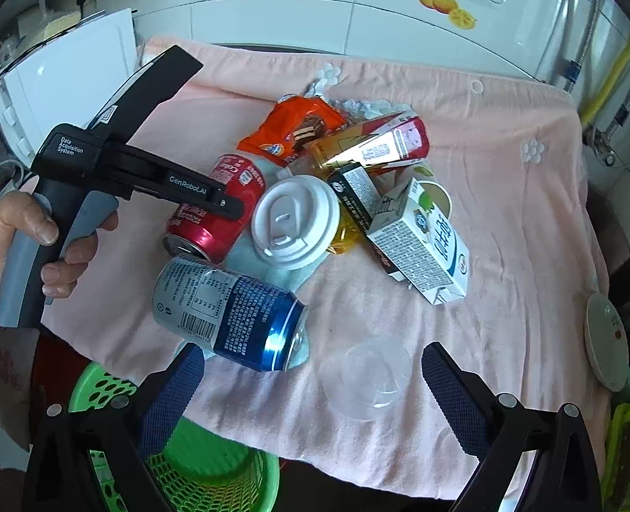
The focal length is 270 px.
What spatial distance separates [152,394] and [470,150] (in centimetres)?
49.7

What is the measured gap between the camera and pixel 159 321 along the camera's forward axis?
6.76 inches

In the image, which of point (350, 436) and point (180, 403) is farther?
point (350, 436)

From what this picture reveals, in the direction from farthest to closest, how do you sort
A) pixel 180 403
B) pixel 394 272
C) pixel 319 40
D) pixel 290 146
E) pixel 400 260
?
1. pixel 319 40
2. pixel 290 146
3. pixel 394 272
4. pixel 400 260
5. pixel 180 403

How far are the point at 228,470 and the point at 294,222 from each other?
0.461 metres

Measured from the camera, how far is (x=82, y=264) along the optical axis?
0.449 feet

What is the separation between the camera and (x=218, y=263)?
0.738 feet

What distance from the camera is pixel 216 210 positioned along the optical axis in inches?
7.71

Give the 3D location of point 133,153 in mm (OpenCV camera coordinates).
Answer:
(-99, -58, 116)

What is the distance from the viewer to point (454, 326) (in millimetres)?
243

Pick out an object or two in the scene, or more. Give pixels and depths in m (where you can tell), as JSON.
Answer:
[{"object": "red can", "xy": [214, 220], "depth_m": 0.212}, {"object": "clear plastic cup", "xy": [368, 379]}, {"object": "milk carton", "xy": [425, 243], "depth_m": 0.205}, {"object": "white plate", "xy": [607, 339]}, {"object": "green mesh basket", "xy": [206, 488]}]

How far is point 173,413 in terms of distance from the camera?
74mm

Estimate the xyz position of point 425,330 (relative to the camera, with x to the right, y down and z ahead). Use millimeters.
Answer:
(106, 71, 237)

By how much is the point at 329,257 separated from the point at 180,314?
0.510 feet

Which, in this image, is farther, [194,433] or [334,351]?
[194,433]

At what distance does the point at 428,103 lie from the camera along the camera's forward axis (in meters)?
0.342

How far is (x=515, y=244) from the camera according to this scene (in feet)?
1.064

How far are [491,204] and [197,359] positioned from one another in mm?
441
